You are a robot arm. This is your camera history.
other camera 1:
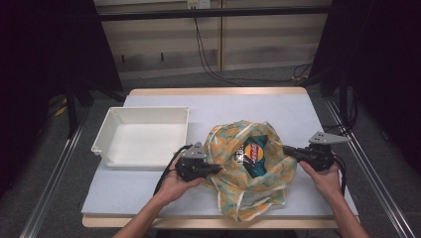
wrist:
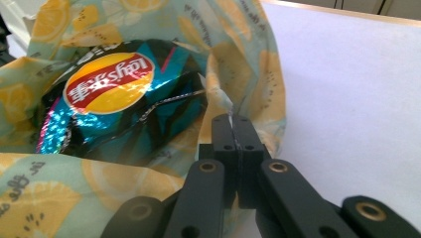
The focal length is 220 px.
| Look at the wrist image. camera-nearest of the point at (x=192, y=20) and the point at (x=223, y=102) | point at (x=223, y=102) |
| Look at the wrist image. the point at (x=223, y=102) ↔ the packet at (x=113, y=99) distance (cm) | 8.0 |
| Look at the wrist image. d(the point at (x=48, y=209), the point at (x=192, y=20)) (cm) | 14.1 |
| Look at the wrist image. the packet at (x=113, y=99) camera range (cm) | 14.8 |
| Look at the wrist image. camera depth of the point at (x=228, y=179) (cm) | 7.8 |
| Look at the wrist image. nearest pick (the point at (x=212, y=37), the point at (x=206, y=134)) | point at (x=206, y=134) |
